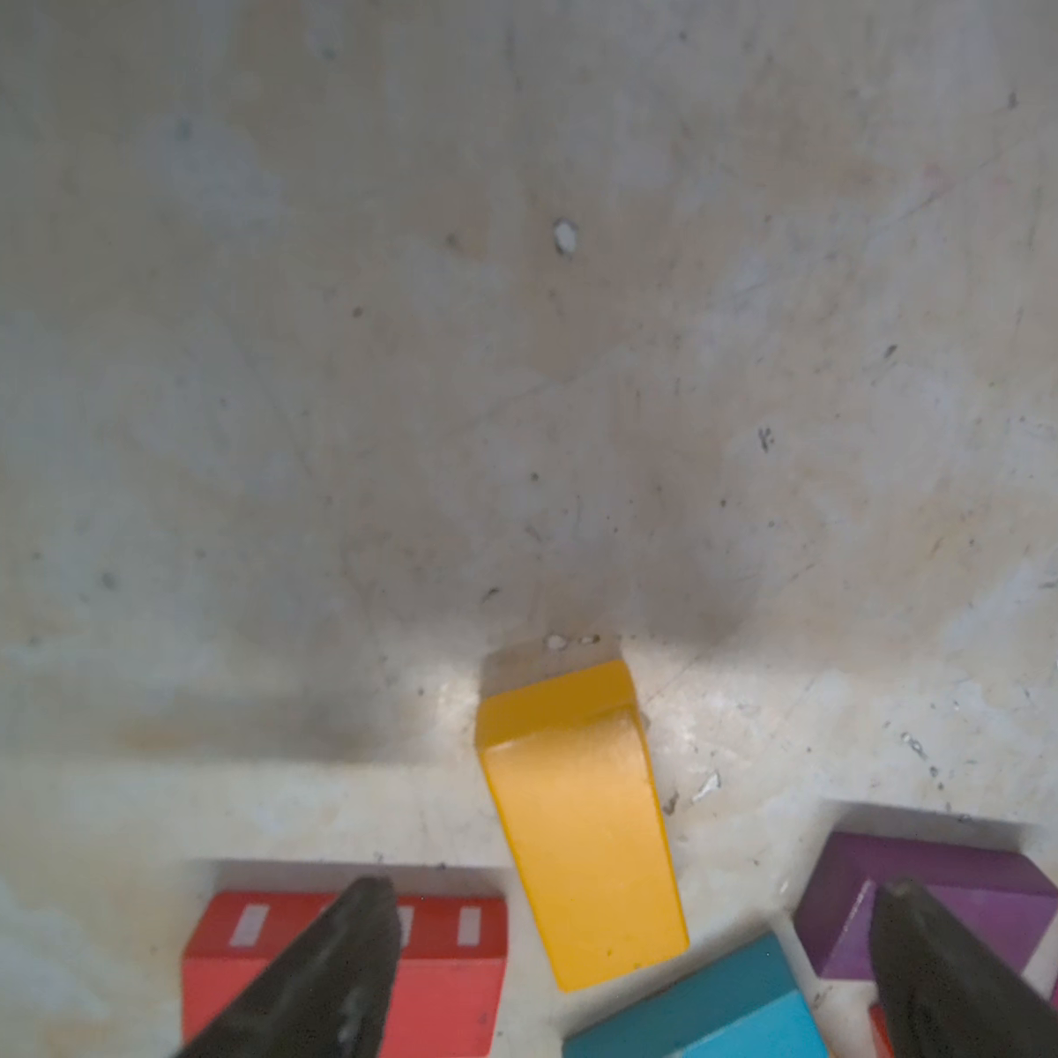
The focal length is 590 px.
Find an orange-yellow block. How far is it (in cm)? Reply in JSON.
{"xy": [559, 736], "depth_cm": 9.9}
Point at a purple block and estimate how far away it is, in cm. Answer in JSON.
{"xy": [994, 890], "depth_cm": 13.7}
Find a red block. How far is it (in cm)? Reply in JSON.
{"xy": [448, 986], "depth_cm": 11.5}
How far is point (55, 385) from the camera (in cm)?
8.4
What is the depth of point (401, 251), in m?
0.084
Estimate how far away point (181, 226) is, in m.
0.080
